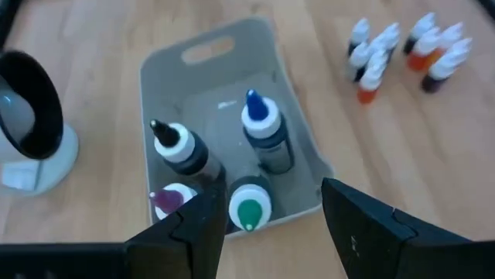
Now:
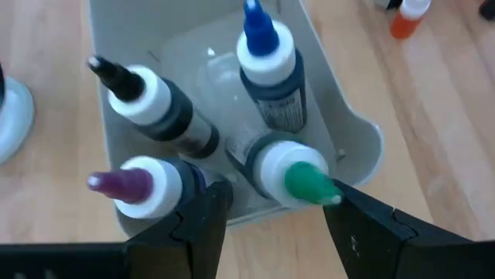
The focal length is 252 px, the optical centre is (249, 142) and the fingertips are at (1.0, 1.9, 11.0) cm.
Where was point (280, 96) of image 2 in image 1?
[270, 145]
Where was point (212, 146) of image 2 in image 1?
[220, 181]
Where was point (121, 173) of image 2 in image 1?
[166, 192]
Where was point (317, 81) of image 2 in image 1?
[301, 135]
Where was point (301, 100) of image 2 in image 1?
[287, 148]
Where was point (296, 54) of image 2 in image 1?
[281, 118]
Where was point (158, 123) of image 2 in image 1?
[184, 162]
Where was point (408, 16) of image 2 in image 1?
[366, 89]
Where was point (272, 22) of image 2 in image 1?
[264, 100]
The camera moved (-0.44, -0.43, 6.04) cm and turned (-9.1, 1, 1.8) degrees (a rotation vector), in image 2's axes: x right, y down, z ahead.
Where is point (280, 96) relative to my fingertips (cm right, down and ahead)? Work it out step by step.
Match in image 1: (270, 145)
Lens distortion: small
Corrected for the turn = (270, 145) rotated by (9.1, -1, -1.8) degrees = (265, 104)
Disparity in x = 265 − 280 = -15 px
Pixels from centre = 265 − 249 = 16 px
Depth = (focal length × move right − pixels from centre × move ahead) / disparity = (252 × (-0.44) − 16 × 6.04) / (-15) = (-110.88 − 96.64) / (-15) = -207.52 / (-15) = 13.8 cm
Right of the camera = (x − centre x) × depth / focal length = (280 − 249) × 13.8 / 252 = 1.7 cm
Down from the camera = (y − centre y) × depth / focal length = (96 − 142) × 13.8 / 252 = -2.5 cm
Offset = (right, down, depth) − fingertips = (1.7, -2.5, 13.8) − (1.0, 1.9, 11.0) = (0.7, -4.4, 2.8) cm
Between the fingers? no
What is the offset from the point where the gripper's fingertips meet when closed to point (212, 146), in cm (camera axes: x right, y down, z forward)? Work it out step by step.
Match in image 1: (220, 181)
Lens distortion: small
Corrected for the turn = (220, 181) rotated by (9.1, -1, -1.8) degrees = (217, 142)
Disparity in x = 217 − 212 = 5 px, too small to triangulate
Depth by eye ≈ 20.2 cm
Right of the camera = (x − centre x) × depth / focal length = (212 − 249) × 20.2 / 252 = -3.0 cm
Down from the camera = (y − centre y) × depth / focal length = (146 − 142) × 20.2 / 252 = 0.3 cm
Offset = (right, down, depth) − fingertips = (-3.0, 0.3, 20.2) − (1.0, 1.9, 11.0) = (-4.0, -1.6, 9.2) cm
Between the fingers? no
